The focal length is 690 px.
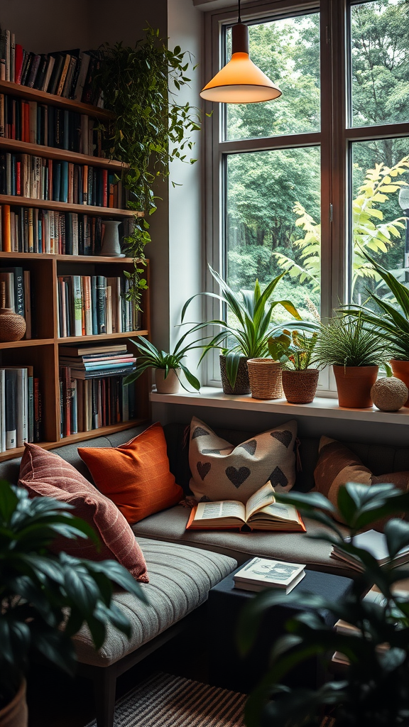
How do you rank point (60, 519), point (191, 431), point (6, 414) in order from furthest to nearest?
point (191, 431)
point (6, 414)
point (60, 519)

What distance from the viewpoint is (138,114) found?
10.1 ft

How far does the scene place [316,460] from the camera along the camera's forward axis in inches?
120

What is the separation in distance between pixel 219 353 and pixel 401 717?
2.71 metres

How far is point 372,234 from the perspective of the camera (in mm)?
3139

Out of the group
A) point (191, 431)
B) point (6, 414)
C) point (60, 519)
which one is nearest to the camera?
point (60, 519)

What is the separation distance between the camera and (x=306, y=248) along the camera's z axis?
332 centimetres

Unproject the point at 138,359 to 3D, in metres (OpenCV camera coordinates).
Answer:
(-0.33, -0.02, 3.42)

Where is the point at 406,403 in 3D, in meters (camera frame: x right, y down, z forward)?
(0.84, 0.17, 2.85)

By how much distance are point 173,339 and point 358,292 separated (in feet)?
3.10

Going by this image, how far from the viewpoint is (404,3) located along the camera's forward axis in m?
2.99

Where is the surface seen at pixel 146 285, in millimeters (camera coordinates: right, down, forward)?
(-281, -378, 3346)

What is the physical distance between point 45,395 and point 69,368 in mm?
179

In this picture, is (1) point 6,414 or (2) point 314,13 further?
(2) point 314,13

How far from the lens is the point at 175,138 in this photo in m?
3.18

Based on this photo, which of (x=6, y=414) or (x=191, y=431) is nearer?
(x=6, y=414)

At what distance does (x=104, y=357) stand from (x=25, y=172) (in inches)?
34.3

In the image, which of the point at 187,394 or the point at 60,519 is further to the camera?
the point at 187,394

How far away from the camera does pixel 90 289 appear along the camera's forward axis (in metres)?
3.12

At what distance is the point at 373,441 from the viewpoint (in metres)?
3.06

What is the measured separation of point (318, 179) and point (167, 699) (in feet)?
7.60

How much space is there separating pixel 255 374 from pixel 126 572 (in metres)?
2.00

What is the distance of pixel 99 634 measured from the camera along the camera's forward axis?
1094 mm
